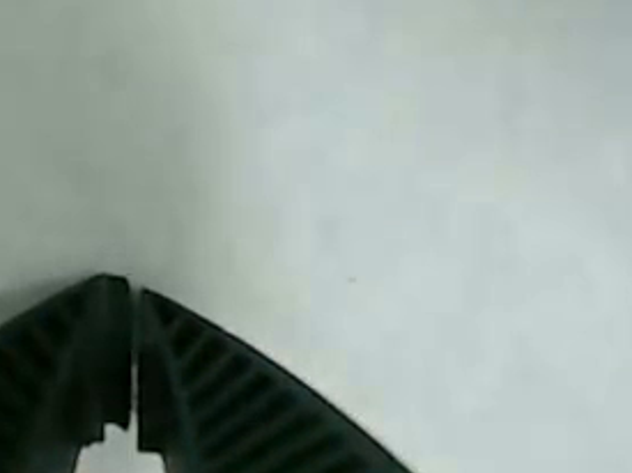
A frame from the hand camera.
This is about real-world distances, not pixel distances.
Euclidean distance pixel (235,442) to pixel (529,99):
5.2 cm
further back: pixel (265,338) or pixel (235,442):
pixel (265,338)
measured depth of pixel (499,246):
12.7 cm
depth reading for pixel (529,99):
12.2 cm
real distance pixel (444,425) to pixel (180,12):
6.1 cm
pixel (492,430) depth:
13.5 cm
depth reading for pixel (180,12):
11.2 cm
distance from camera to pixel (444,425):
13.3 cm
